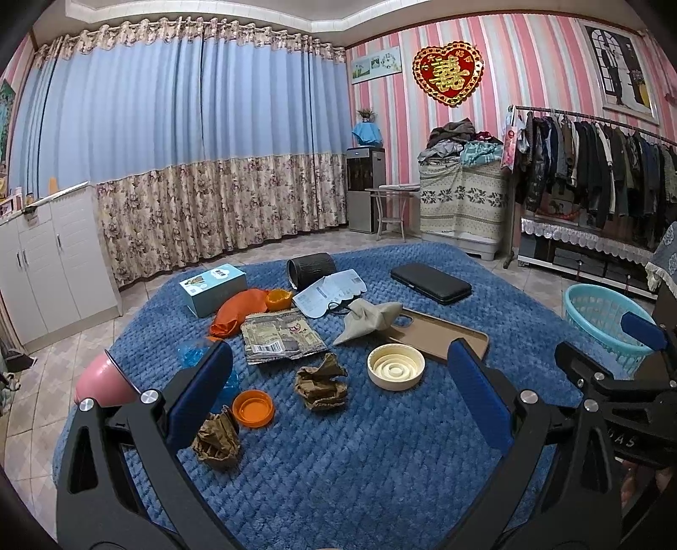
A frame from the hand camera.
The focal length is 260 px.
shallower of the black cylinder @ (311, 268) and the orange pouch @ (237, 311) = The orange pouch.
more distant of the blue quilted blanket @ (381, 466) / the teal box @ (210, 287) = The teal box.
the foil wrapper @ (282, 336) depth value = 31.6 centimeters.
